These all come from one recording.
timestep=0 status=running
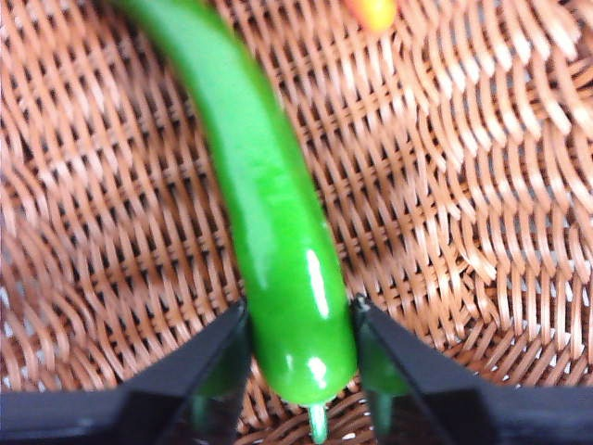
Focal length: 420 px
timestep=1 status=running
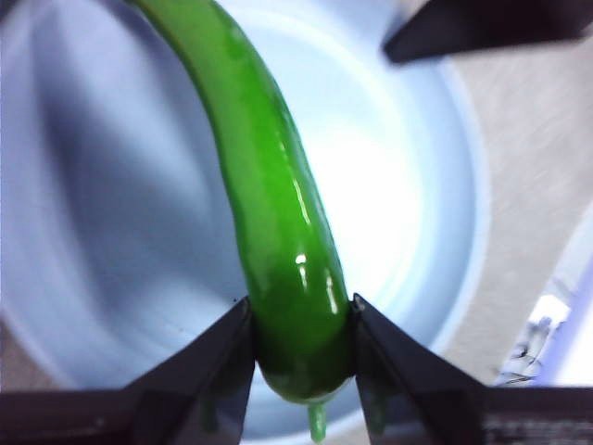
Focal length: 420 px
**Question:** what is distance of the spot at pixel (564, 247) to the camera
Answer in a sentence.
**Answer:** The image puts the spot at pixel (564, 247) at a depth of 321 mm.

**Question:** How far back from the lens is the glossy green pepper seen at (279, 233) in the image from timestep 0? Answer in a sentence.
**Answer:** The glossy green pepper seen at (279, 233) in the image from timestep 0 has a depth from the camera of 115 mm.

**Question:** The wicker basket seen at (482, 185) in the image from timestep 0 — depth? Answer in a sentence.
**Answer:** The wicker basket seen at (482, 185) in the image from timestep 0 appears at a camera distance of 144 mm.

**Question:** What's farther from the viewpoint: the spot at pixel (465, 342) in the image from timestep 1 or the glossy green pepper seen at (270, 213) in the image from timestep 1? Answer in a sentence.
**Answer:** Between the spot at pixel (465, 342) in the image from timestep 1 and the glossy green pepper seen at (270, 213) in the image from timestep 1, the one lying at greater depth is the spot at pixel (465, 342) in the image from timestep 1.

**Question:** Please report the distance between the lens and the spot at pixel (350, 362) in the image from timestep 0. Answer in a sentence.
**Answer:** The range from the camera to the spot at pixel (350, 362) in the image from timestep 0 is 117 mm.

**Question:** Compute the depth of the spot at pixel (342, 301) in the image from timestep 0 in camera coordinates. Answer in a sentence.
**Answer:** From where the picture was taken, the spot at pixel (342, 301) in the image from timestep 0 is about 118 mm away.

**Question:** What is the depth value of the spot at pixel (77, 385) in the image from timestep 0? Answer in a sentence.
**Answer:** The spot at pixel (77, 385) in the image from timestep 0 is at a depth of 146 mm.

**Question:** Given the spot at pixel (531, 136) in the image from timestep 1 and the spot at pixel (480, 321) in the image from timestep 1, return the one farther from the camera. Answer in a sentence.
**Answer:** Depth comparison of the spot at pixel (531, 136) in the image from timestep 1 and the spot at pixel (480, 321) in the image from timestep 1: the farther is the spot at pixel (531, 136) in the image from timestep 1.

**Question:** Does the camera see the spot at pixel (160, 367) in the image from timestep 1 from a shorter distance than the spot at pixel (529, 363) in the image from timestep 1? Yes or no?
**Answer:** yes

